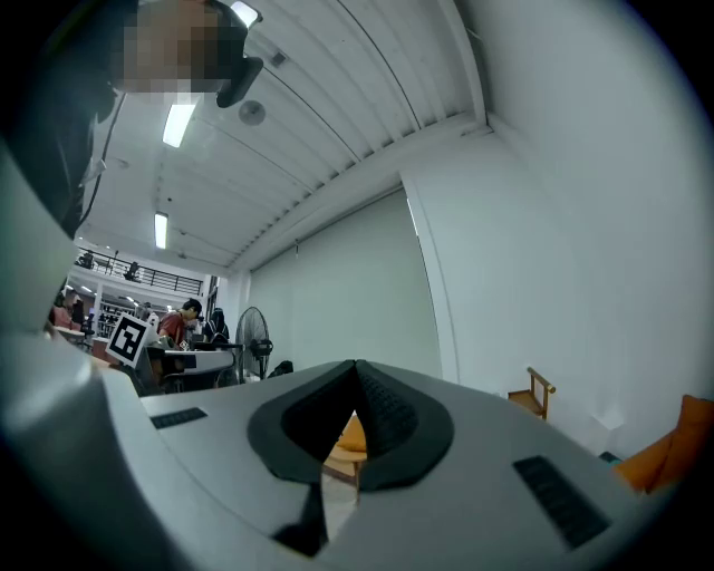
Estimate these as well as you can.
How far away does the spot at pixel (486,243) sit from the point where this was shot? 92.8 centimeters
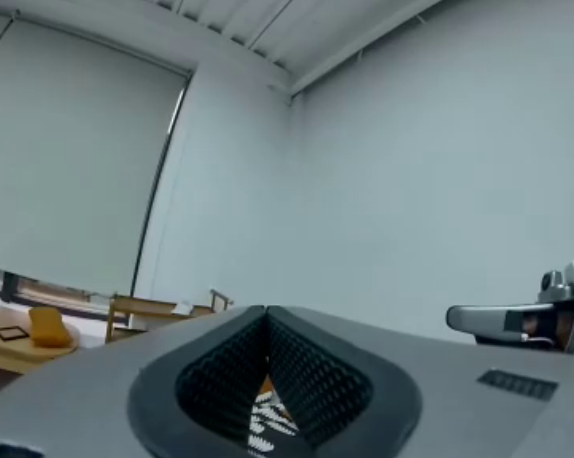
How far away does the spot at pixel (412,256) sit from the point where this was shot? 120.5 centimeters
